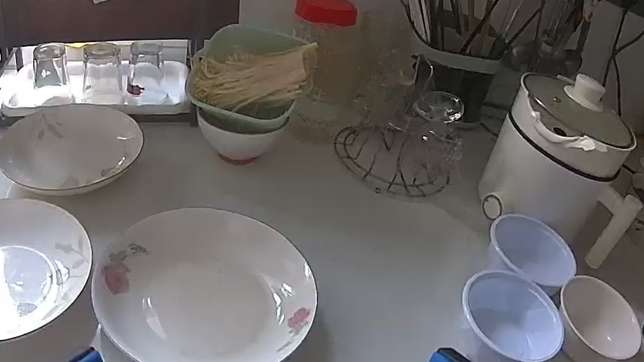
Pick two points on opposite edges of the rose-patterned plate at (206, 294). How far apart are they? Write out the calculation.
Real size ≈ 20.3 cm
Edge pixels: (92, 295), (317, 295)
Size in the image = 317 − 92 = 225 px
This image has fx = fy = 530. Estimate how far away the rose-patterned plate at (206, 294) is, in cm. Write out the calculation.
Depth = focal length × real size ÷ size in the image = 530 × 20.3 ÷ 225 = 47.8 cm
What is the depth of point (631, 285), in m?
0.618
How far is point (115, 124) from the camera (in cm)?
64.2
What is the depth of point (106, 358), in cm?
43.1
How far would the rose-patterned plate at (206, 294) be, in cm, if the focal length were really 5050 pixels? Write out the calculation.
Depth = focal length × real size ÷ size in the image = 5050 × 20.3 ÷ 225 = 455.6 cm
